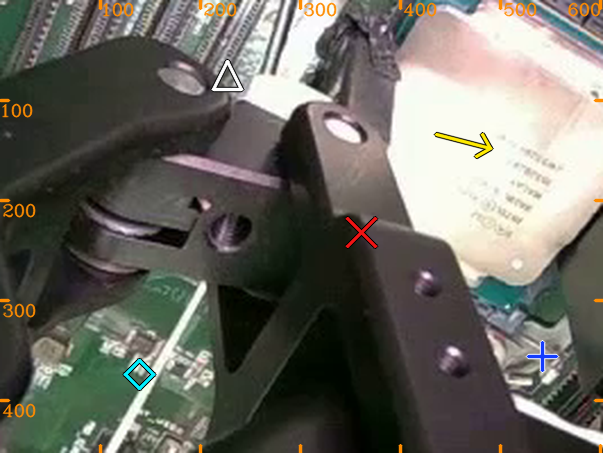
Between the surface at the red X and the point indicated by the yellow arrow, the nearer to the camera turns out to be the surface at the red X.
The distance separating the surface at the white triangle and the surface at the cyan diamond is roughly 3.0in.
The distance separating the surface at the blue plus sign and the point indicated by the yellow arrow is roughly 2.0in.
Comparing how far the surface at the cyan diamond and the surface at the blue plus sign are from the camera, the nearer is the surface at the blue plus sign.
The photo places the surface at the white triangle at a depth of 6.2in.
